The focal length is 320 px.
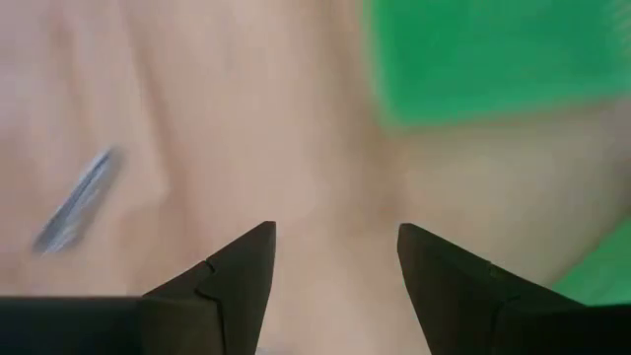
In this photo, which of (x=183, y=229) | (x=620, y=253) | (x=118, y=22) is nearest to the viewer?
(x=620, y=253)

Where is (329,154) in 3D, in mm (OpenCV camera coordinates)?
(10, -15, 194)

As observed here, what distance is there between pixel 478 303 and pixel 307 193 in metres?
0.136

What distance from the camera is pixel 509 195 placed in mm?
176

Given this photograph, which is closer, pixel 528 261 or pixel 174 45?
pixel 528 261

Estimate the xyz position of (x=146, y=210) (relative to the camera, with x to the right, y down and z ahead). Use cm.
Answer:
(-11.0, 2.1, 20.9)

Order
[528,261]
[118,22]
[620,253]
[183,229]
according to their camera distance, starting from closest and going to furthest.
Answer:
[620,253] → [528,261] → [183,229] → [118,22]

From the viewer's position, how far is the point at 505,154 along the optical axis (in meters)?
0.179

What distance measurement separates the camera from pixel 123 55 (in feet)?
0.732

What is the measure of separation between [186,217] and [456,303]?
0.573 feet

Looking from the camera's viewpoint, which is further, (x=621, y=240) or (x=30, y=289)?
(x=30, y=289)

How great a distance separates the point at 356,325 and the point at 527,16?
0.203 meters

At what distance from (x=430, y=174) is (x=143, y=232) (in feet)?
0.603

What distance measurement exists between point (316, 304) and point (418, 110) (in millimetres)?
128

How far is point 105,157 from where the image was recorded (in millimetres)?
217

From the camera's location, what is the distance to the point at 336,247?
7.41 inches

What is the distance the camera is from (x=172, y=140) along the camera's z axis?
0.211 m

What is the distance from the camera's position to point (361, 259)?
185 mm

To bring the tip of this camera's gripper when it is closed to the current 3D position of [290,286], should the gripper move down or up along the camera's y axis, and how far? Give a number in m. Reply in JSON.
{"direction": "down", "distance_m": 0.045}

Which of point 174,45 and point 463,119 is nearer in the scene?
point 463,119

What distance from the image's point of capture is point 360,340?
0.594 ft

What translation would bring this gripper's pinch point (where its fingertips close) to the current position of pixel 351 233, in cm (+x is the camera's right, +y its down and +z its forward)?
(1.1, 1.3, 7.8)

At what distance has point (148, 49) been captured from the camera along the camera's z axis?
0.221m

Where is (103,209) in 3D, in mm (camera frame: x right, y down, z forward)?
(-142, 21, 214)

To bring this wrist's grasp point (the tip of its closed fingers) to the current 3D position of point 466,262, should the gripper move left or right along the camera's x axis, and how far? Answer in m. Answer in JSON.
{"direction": "right", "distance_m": 0.026}

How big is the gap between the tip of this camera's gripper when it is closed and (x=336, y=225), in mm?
81
